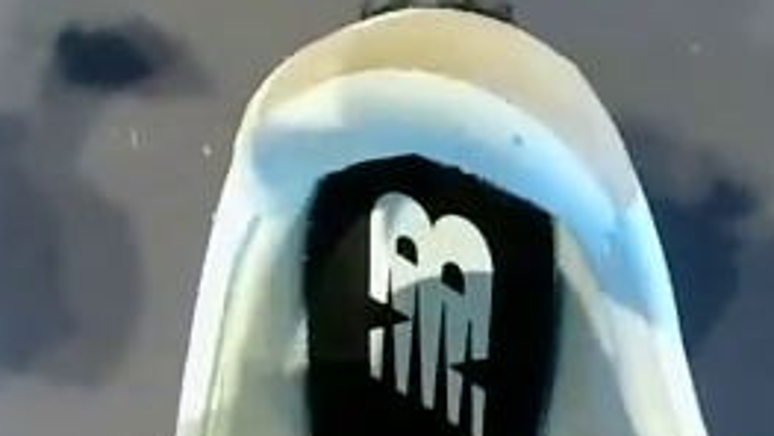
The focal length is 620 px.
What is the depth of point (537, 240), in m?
0.139
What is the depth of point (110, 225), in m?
0.184
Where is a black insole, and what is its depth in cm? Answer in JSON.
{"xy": [428, 278], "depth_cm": 14.3}
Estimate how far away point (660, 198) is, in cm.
18.1
